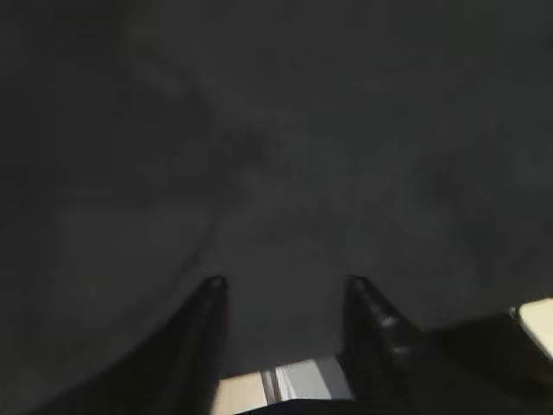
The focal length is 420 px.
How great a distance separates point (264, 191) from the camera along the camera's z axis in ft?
0.796

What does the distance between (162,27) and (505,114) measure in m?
0.201

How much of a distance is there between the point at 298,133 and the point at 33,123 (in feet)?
0.463

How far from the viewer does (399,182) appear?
250 millimetres

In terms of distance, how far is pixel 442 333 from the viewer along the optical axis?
0.859ft

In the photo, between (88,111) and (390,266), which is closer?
(88,111)

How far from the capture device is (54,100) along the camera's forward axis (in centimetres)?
22.5

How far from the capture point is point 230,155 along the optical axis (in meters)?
0.238

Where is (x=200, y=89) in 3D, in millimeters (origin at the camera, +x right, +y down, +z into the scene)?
(-41, -56, 232)

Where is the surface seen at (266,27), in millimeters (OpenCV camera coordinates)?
(-6, -90, 232)

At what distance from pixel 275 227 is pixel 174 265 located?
0.201 ft

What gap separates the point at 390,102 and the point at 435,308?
0.127m

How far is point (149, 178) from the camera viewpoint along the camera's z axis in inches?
9.25

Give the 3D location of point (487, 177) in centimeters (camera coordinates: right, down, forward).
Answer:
(12.6, -0.9, 25.5)

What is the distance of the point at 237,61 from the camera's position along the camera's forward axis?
232 mm

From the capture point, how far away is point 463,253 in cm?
25.8

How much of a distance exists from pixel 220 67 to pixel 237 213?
82 millimetres

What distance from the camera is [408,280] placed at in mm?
256

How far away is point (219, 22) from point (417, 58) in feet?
0.368
